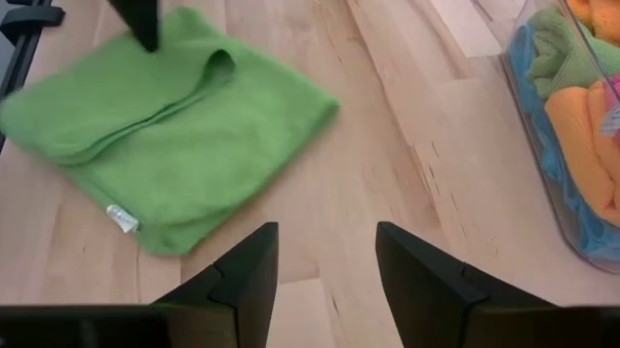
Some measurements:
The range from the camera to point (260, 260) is 7.5 centimetres.
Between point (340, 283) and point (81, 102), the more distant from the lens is point (81, 102).
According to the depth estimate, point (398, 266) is 8.9 centimetres from the camera.
